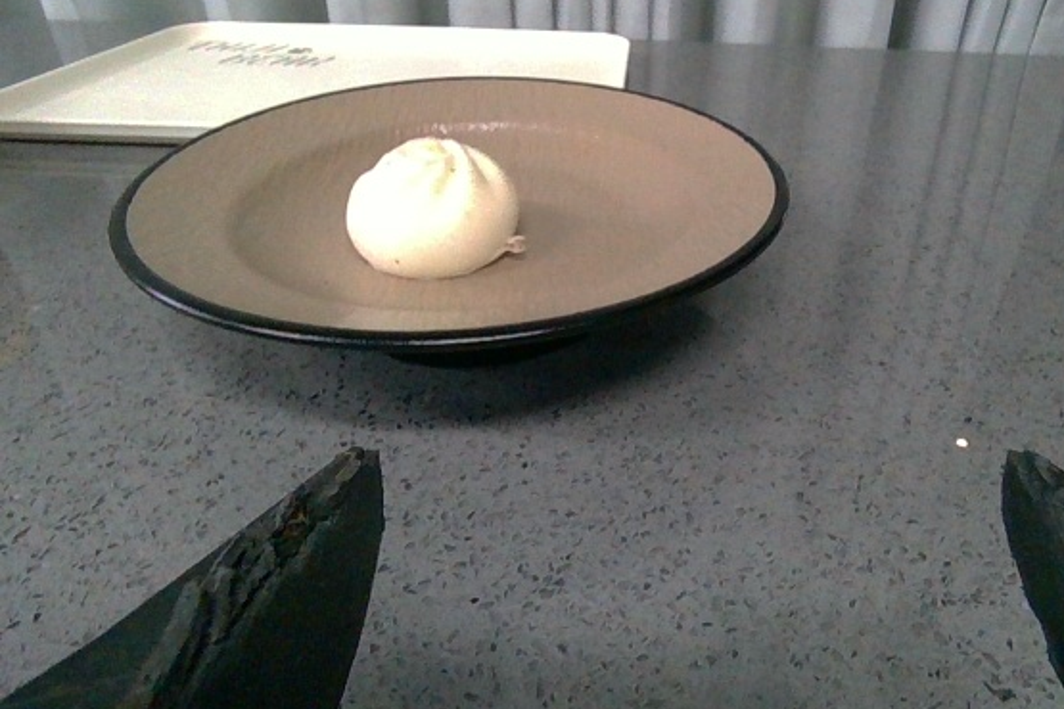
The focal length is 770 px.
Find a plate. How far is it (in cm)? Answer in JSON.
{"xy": [648, 200], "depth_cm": 29.8}
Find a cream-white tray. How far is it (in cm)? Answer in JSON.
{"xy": [181, 81], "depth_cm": 54.6}
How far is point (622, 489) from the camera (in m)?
0.20
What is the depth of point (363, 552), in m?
0.09
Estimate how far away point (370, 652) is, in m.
0.16
